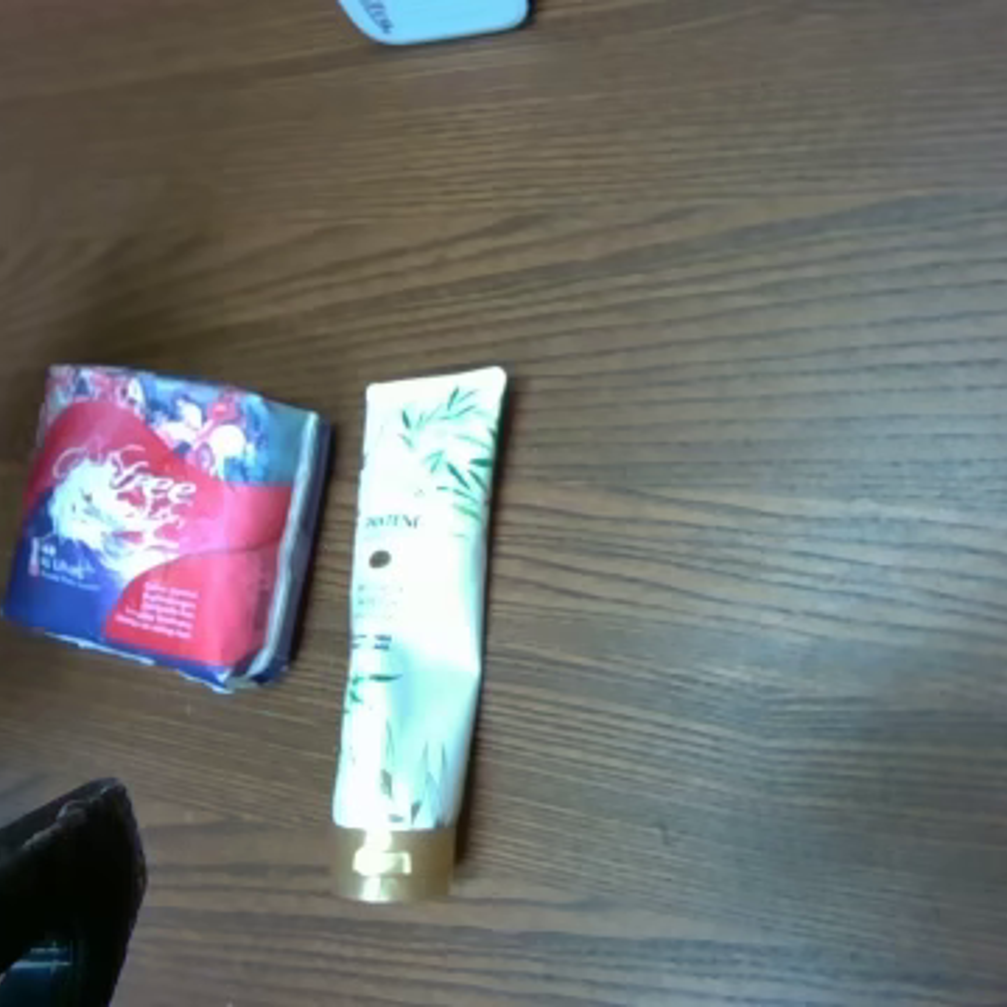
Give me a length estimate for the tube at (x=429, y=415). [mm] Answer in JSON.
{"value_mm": 208}
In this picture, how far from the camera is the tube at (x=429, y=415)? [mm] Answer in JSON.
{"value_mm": 383}
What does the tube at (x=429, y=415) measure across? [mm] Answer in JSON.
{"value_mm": 54}
